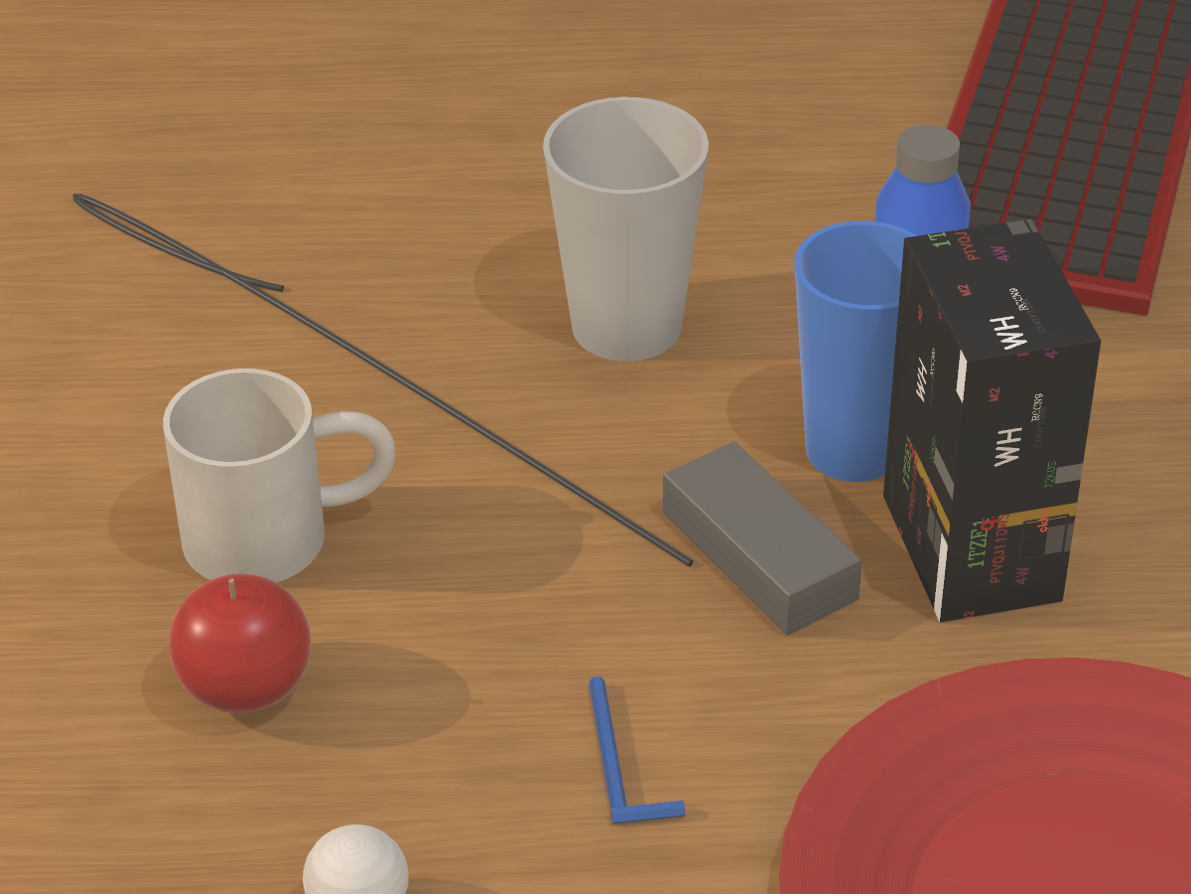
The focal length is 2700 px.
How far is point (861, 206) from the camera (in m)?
1.465
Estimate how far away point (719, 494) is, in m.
1.256
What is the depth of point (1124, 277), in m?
1.390
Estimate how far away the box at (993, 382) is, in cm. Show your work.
Real size ~ 17.9 cm
Opposite edges: (975, 615), (1007, 223)
Size in pixels = sqrt((1007 - 975)**2 + (615 - 223)**2) = 393 px
Distance from the camera = focal length * real size / size in pixels = 2700 * 17.9 / 393 = 123.0 cm
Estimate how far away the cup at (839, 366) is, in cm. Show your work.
Real size ~ 12.5 cm
Opposite edges: (825, 474), (859, 221)
Size in pixels = sqrt((859 - 825)**2 + (474 - 221)**2) = 255 px
Distance from the camera = focal length * real size / size in pixels = 2700 * 12.5 / 255 = 132.4 cm
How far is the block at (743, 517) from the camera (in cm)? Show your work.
Real size ~ 10.2 cm
Opposite edges: (688, 463), (836, 609)
Size in pixels = sqrt((836 - 688)**2 + (609 - 463)**2) = 208 px
Distance from the camera = focal length * real size / size in pixels = 2700 * 10.2 / 208 = 132.4 cm
